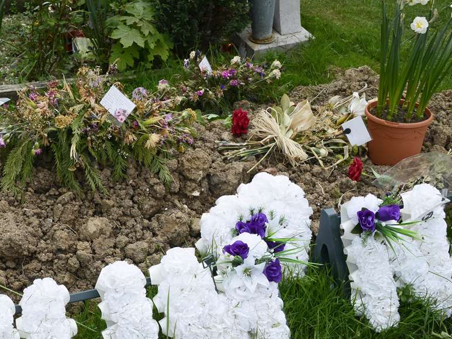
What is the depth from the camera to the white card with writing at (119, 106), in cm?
349.0
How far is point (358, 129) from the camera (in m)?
3.861
